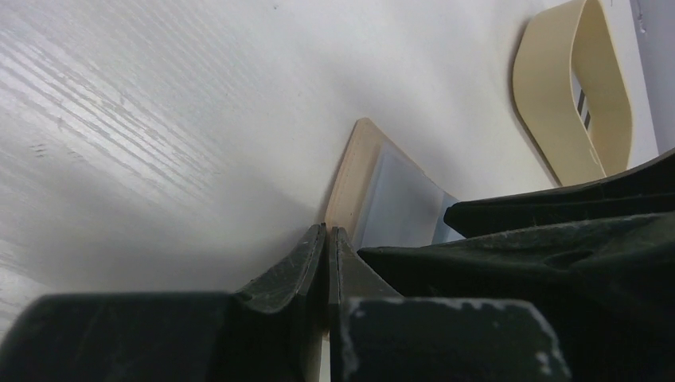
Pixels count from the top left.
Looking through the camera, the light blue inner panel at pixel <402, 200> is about 18.9cm away.
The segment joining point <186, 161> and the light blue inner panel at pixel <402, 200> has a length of 11.2cm.
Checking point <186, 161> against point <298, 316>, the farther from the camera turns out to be point <186, 161>.
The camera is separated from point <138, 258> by 11.3cm.
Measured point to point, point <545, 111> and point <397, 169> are 14.0cm apart.
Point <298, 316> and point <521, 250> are 6.8cm apart.
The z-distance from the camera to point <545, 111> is 24.7cm.
